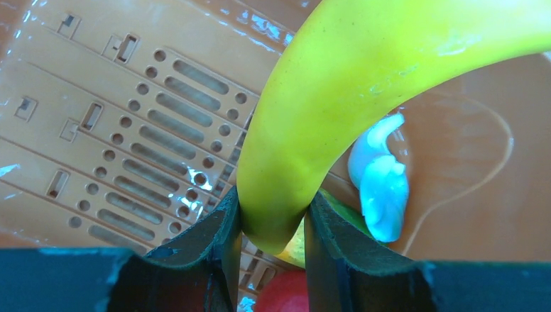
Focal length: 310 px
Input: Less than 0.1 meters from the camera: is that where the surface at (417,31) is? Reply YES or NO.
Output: YES
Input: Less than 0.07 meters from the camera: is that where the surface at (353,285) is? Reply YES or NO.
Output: YES
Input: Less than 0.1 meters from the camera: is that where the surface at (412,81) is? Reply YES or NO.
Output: YES
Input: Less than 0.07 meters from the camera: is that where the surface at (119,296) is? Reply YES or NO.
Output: YES
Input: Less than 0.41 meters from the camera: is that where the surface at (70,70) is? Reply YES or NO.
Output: YES
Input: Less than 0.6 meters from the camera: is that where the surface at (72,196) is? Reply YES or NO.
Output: YES
